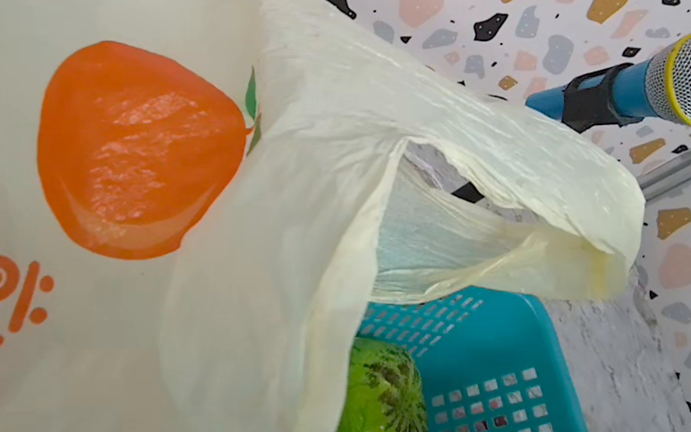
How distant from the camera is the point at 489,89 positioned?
0.75m

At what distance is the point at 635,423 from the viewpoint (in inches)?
26.02

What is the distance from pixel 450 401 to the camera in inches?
17.21

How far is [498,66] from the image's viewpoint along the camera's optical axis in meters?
0.72

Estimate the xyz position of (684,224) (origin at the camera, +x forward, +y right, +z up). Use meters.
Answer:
(0.885, 0.475, -0.005)

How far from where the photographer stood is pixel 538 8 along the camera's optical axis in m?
0.65

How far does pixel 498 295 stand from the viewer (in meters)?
0.42

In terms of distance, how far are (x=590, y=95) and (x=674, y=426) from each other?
1.530 ft

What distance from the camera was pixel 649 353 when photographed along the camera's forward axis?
29.79 inches

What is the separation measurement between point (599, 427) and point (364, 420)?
14.50 inches

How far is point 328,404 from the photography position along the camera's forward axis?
3.50 inches

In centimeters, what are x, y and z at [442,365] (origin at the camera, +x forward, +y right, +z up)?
(44.0, 6.6, -9.5)

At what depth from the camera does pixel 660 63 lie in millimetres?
350

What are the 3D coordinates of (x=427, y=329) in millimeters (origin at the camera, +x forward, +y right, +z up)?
(421, 54, -69)
